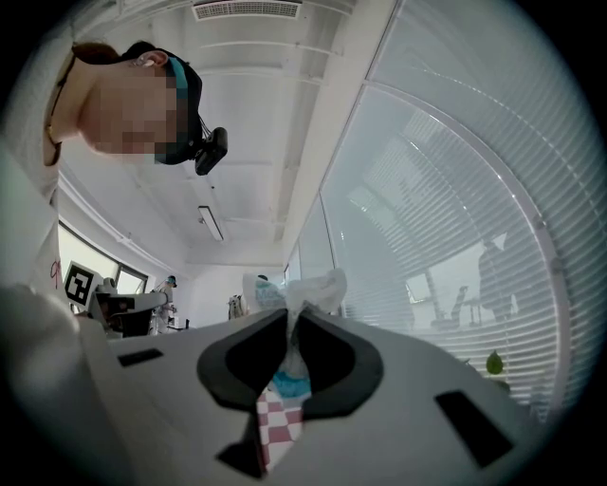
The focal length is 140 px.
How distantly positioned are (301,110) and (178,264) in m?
4.644

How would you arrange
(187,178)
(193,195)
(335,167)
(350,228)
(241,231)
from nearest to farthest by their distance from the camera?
(350,228) < (335,167) < (187,178) < (193,195) < (241,231)

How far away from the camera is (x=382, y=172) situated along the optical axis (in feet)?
2.175

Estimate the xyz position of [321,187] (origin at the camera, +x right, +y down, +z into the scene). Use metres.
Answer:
(0.241, -0.595, 1.486)

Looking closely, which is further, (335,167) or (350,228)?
(335,167)

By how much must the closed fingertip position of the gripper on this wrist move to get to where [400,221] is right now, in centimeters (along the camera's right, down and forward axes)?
(46.5, -14.8, 46.3)

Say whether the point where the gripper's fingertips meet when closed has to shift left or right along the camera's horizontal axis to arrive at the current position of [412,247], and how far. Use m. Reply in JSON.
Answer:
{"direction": "right", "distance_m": 0.476}

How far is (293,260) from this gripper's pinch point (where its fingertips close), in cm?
281.0

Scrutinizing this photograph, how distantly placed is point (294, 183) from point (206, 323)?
409.9 centimetres

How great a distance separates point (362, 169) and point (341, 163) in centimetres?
31.2

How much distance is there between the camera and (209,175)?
2.277 meters

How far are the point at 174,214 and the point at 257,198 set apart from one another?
217.6 centimetres

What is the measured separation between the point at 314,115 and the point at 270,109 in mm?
619

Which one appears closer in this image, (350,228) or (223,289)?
(350,228)

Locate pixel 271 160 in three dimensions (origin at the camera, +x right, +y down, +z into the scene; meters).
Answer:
(-0.484, -1.414, 2.271)

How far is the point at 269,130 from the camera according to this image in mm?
1807

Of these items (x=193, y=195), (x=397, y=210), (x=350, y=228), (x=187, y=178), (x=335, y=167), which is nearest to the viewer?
(x=397, y=210)

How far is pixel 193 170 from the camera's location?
2045 mm

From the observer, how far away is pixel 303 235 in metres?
2.174

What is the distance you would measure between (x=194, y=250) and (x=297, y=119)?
4.462m

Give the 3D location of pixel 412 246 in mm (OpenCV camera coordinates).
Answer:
(469, 16, 510)

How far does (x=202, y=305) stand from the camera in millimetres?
3297

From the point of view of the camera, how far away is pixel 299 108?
1594mm

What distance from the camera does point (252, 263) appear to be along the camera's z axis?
13.897 feet

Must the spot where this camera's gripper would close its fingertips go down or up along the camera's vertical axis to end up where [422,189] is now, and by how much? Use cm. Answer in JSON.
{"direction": "up", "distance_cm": 26.6}

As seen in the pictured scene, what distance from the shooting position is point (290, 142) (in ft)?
6.776

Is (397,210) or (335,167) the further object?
(335,167)
